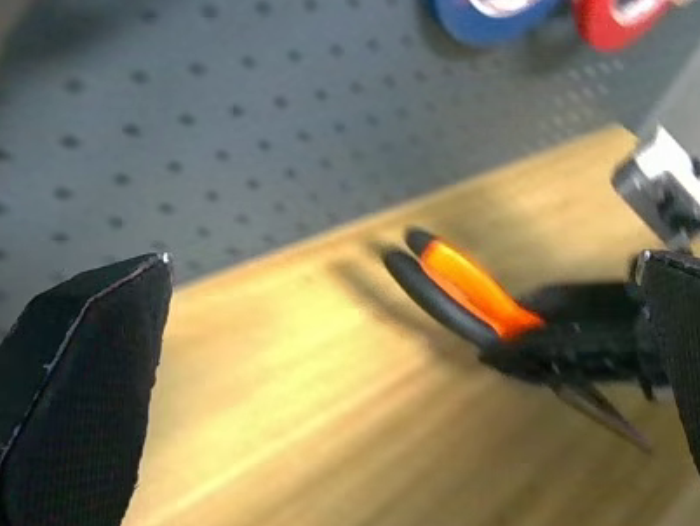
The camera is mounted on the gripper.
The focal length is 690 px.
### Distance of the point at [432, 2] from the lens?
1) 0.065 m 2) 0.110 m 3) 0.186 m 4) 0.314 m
4

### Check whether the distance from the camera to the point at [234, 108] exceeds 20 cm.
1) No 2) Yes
2

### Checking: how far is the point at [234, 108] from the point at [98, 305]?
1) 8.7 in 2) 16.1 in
1

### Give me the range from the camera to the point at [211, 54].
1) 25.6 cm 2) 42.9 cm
1

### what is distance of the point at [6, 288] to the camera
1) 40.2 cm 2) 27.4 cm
2

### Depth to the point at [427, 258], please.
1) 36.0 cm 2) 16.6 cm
1

